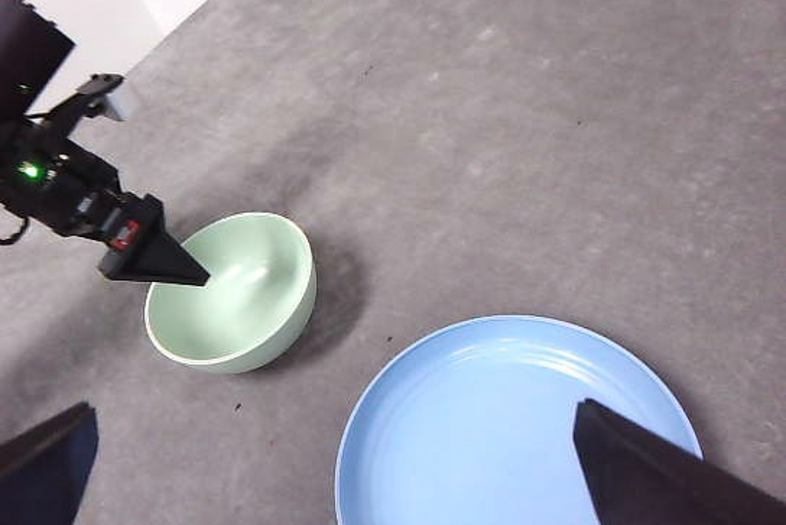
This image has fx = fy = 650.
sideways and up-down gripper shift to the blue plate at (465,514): 3.0 inches right and 7.8 inches down
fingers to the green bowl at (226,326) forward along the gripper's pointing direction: 14.7 inches
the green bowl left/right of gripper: left
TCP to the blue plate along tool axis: 7.7 inches
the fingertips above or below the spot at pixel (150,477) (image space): above
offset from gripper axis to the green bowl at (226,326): 3.5 inches left and 6.5 inches down
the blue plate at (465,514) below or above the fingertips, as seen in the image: below
